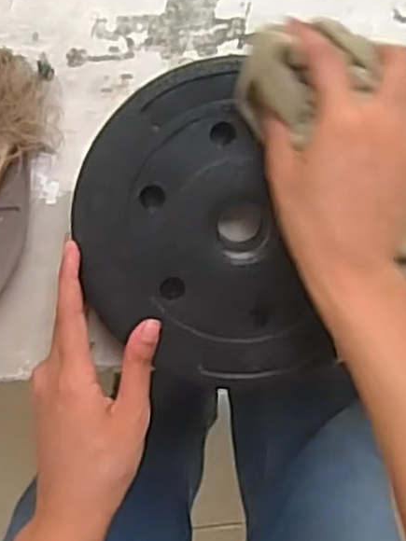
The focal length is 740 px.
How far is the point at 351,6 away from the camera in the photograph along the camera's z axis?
1.446ft

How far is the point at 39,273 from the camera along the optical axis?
0.465 meters

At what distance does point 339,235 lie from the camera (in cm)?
35.4

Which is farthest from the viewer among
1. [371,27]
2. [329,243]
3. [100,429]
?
[371,27]

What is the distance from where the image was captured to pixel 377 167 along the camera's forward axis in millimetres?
349

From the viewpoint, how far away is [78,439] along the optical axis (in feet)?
1.323

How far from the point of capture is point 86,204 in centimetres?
42.2

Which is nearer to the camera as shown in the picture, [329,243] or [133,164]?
[329,243]

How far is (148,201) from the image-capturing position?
0.420 metres

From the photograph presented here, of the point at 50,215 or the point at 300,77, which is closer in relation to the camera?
the point at 300,77

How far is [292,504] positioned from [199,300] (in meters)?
0.297

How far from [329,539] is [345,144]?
1.235 ft

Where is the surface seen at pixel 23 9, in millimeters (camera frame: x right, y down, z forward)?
(-109, -158, 439)

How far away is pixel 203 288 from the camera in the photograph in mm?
431

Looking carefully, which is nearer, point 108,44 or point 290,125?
point 290,125

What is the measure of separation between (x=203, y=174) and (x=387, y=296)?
0.128 m

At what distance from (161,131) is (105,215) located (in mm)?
58

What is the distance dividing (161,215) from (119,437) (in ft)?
0.401

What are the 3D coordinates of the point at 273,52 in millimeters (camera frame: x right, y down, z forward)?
(35, -110, 363)

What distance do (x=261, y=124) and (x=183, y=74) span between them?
0.184ft

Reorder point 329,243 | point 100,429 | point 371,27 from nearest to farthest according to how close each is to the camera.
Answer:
point 329,243, point 100,429, point 371,27

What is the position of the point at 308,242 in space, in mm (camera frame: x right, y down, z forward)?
(52, -14, 360)

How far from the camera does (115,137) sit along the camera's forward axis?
16.26 inches
